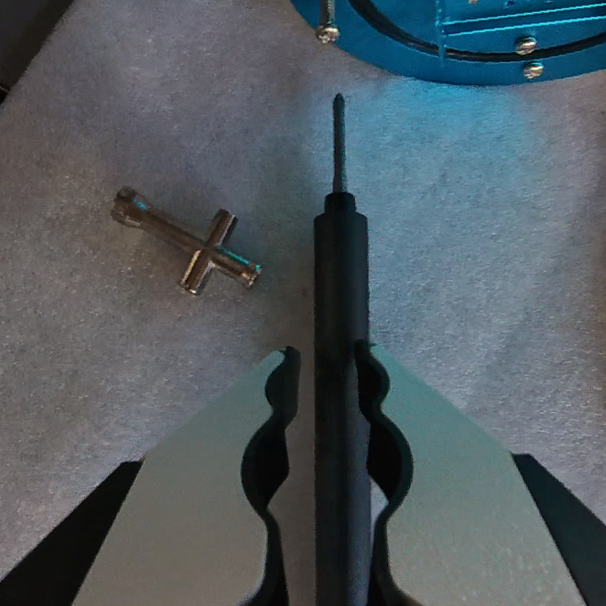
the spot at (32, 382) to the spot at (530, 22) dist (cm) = 16.9
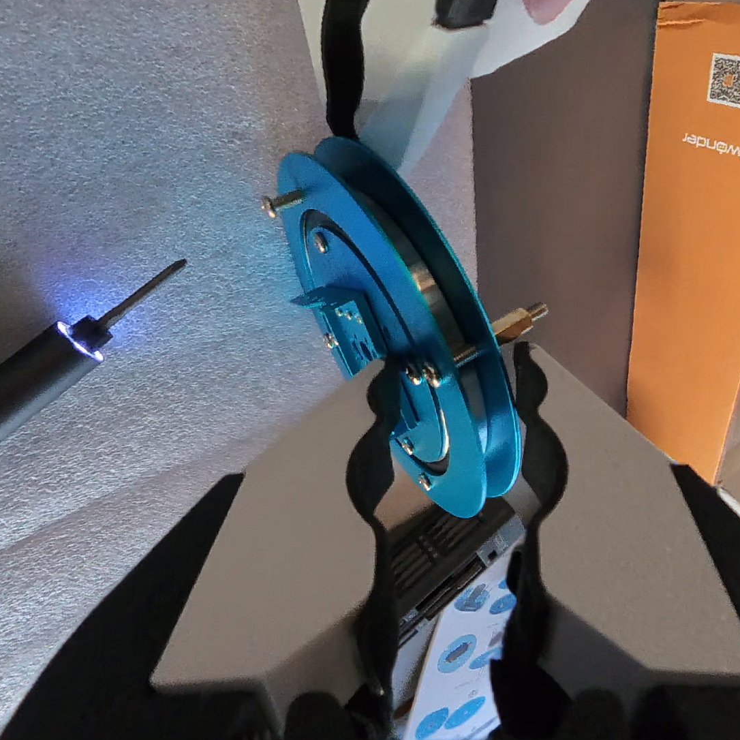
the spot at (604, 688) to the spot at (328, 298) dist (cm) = 13.1
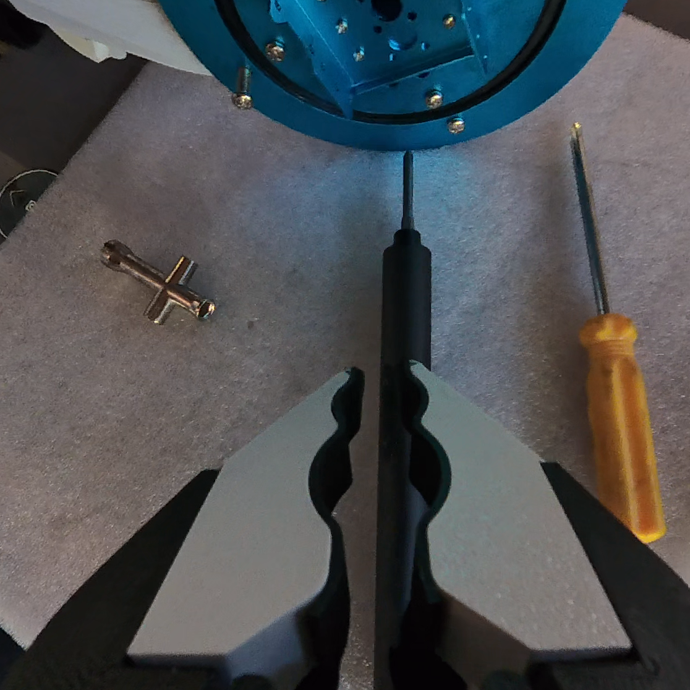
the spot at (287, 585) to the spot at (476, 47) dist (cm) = 14.3
